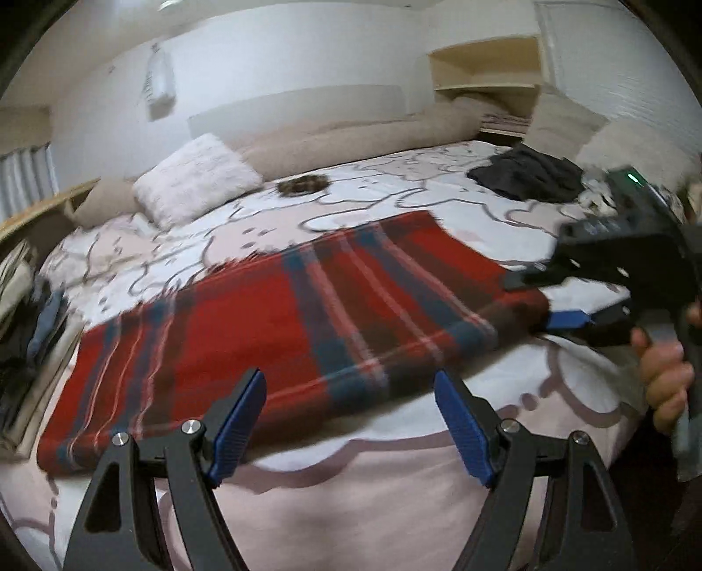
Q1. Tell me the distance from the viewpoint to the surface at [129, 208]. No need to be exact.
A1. roughly 73 centimetres

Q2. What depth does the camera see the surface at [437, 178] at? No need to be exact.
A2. roughly 64 centimetres

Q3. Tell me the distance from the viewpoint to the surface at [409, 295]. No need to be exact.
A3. roughly 21 centimetres

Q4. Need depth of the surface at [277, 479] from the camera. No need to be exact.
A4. roughly 12 centimetres

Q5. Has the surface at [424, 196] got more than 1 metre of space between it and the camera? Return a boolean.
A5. false

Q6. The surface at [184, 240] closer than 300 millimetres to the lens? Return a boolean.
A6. false

